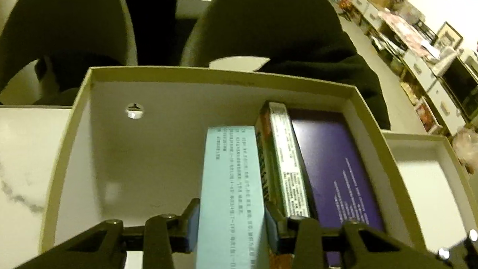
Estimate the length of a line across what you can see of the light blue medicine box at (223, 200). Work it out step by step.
Physical size ≈ 3.4 cm
Edge pixels: (200, 200), (263, 200)
Size in pixels = 263 − 200 = 63 px
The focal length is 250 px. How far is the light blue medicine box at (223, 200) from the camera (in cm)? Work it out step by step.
Depth = focal length × physical size ÷ size in pixels = 250 × 3.4 ÷ 63 = 13.5 cm
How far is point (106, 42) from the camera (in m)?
0.51
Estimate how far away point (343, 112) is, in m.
0.26
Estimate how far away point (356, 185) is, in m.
0.20
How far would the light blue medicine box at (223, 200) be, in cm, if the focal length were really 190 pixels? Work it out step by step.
Depth = focal length × physical size ÷ size in pixels = 190 × 3.4 ÷ 63 = 10.3 cm
